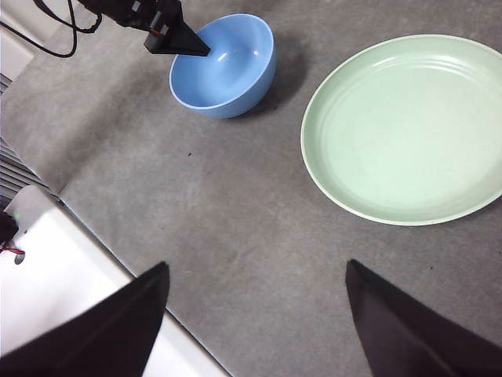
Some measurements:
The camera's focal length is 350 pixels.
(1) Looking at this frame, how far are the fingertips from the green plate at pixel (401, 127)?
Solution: The fingertips are 28.2 centimeters from the green plate at pixel (401, 127).
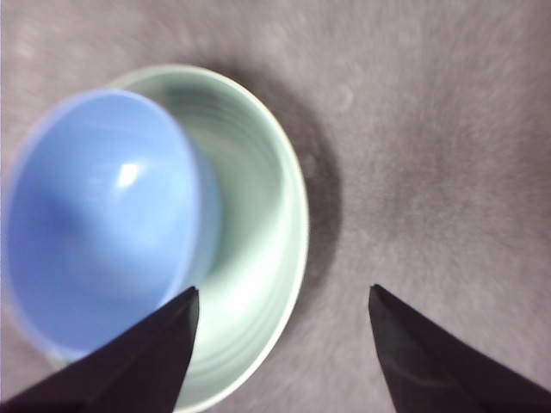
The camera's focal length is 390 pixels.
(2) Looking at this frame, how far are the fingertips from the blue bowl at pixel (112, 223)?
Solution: The fingertips are 18.2 centimeters from the blue bowl at pixel (112, 223).
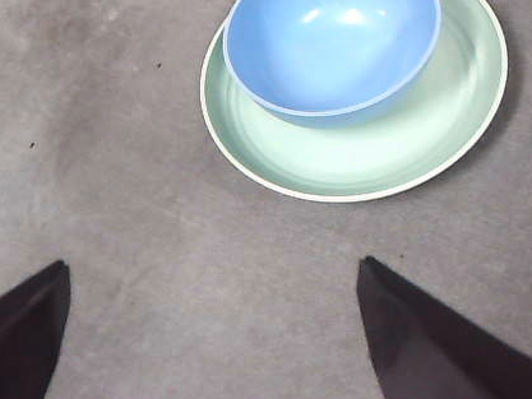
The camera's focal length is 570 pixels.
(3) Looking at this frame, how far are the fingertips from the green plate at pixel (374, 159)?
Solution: The fingertips are 27.0 centimeters from the green plate at pixel (374, 159).
